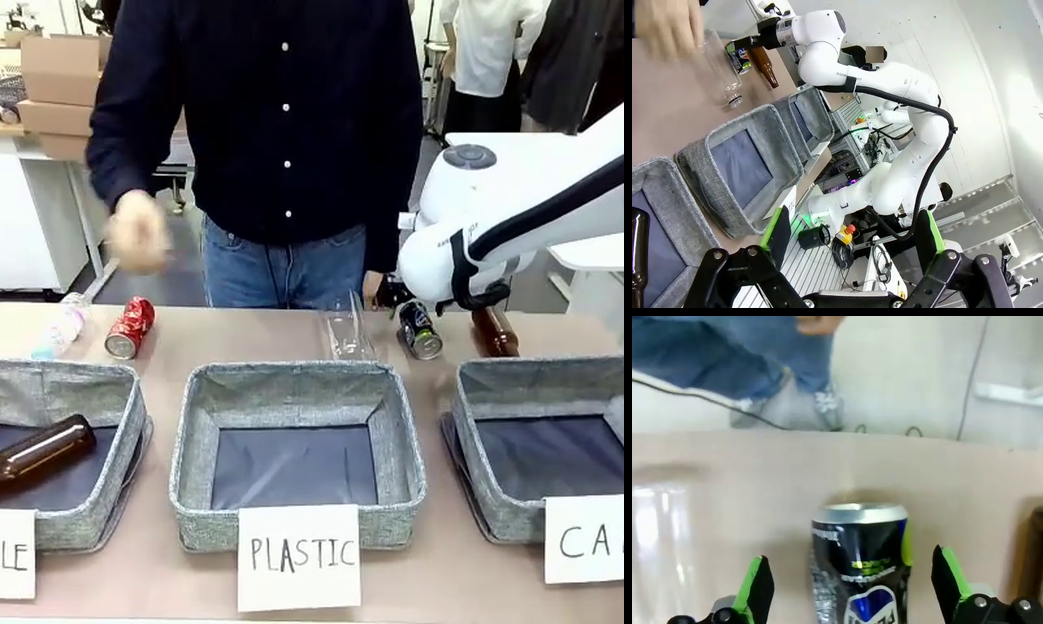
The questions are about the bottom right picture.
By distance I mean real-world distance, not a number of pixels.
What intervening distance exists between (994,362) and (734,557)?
108.8cm

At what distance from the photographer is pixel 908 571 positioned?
147mm

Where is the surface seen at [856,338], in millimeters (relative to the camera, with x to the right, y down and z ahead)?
(64, -452, 953)

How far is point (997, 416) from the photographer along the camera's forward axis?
934mm

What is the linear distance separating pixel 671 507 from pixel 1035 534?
0.243 metres

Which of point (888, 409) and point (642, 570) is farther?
point (888, 409)

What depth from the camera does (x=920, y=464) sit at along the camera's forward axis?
180mm

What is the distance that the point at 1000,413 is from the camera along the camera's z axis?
36.79 inches

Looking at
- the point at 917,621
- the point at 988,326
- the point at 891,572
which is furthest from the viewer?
the point at 988,326

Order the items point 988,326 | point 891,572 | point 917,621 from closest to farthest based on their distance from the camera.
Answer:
1. point 891,572
2. point 917,621
3. point 988,326

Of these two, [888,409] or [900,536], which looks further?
[888,409]

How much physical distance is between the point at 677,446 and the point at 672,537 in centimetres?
6.4

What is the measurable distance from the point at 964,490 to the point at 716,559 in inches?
6.71

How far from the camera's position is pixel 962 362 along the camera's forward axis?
940 mm

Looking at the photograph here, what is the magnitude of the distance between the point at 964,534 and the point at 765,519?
12.8 centimetres

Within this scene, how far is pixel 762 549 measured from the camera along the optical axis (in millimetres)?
183

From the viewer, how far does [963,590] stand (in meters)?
0.102

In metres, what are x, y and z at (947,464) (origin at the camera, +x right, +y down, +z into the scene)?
(0.069, -0.004, 0.179)

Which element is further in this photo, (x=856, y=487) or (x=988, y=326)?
(x=988, y=326)

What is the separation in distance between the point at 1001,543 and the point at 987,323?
42.38 inches

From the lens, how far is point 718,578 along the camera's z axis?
184 mm

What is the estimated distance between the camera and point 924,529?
0.589 ft

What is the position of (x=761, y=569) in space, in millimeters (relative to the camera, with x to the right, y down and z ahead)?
(-35, 45, 127)
